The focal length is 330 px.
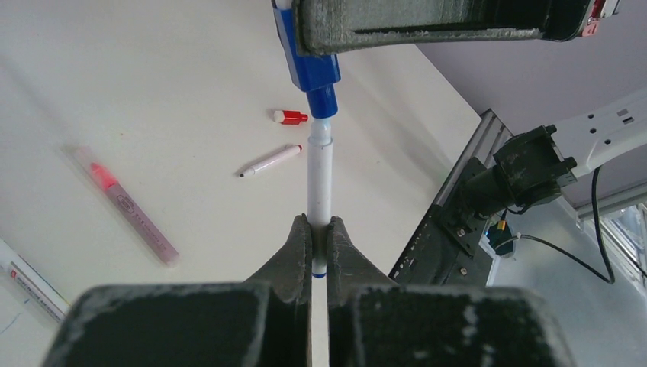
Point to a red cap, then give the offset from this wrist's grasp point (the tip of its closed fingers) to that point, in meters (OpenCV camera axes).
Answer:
(291, 116), offset (-0.039, -0.098, 0.238)

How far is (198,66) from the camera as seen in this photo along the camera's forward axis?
36.5 cm

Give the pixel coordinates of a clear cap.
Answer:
(85,157)

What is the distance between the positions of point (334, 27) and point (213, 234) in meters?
0.242

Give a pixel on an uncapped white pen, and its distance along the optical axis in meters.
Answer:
(268, 160), 0.353 meters

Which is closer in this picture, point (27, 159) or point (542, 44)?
point (27, 159)

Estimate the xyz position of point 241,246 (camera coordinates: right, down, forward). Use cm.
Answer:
(-7.6, 5.6, 29.7)

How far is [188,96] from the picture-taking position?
340mm

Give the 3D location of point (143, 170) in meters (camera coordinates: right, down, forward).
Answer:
(-0.158, -0.012, 0.282)

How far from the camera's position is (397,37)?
3.68 inches

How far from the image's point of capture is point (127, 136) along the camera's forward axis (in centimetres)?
28.8

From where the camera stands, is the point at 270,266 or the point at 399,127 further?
the point at 399,127

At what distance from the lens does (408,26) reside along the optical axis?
96 mm

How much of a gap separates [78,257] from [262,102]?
0.790ft

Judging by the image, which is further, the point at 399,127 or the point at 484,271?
the point at 399,127

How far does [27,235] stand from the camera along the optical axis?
0.729ft

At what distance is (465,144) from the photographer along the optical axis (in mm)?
602

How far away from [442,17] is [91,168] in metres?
0.278

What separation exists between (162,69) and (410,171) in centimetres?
34.2

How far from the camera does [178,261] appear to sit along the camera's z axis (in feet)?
0.865
